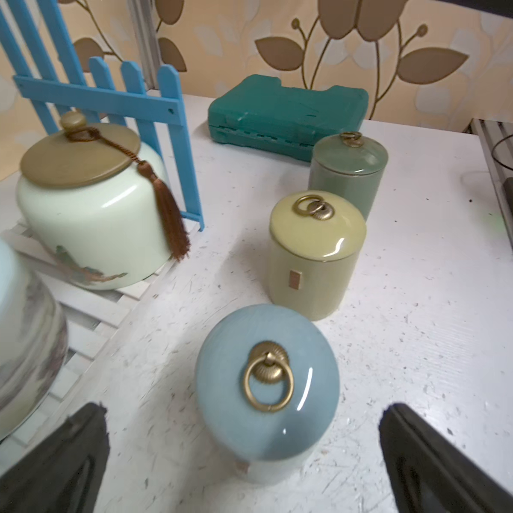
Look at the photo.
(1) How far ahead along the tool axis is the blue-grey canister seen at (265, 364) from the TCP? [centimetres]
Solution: 4.5
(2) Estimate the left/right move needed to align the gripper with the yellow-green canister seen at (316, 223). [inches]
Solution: 2.2 right
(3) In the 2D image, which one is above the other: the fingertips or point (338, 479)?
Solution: The fingertips.
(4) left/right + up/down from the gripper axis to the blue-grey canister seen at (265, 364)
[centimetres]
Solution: 1.0 right, 2.5 down
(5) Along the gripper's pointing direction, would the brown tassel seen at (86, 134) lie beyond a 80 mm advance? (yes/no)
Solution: Yes.
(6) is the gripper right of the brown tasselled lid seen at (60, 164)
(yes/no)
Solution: Yes.
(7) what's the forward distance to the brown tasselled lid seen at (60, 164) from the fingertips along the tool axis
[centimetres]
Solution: 16.7
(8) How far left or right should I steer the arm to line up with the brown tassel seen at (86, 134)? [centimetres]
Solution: 13.4 left
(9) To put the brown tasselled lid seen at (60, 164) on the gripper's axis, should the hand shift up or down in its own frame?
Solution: up
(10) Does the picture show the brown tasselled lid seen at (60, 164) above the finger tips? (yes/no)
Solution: Yes.
